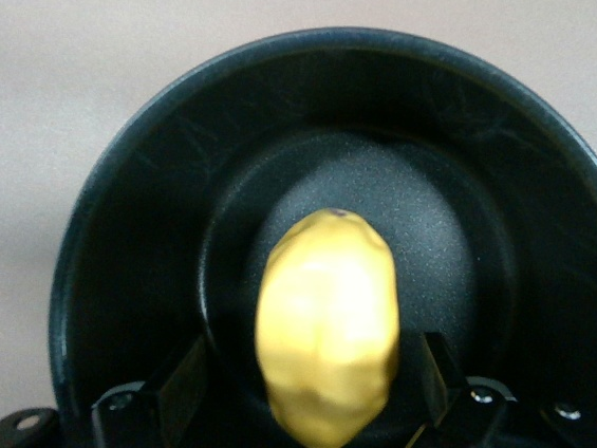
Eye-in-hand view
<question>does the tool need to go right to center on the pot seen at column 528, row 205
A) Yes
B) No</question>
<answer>A</answer>
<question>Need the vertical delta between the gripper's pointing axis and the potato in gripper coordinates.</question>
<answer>up: 1.6 centimeters</answer>
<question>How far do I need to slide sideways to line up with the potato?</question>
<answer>right: 0.7 centimeters</answer>
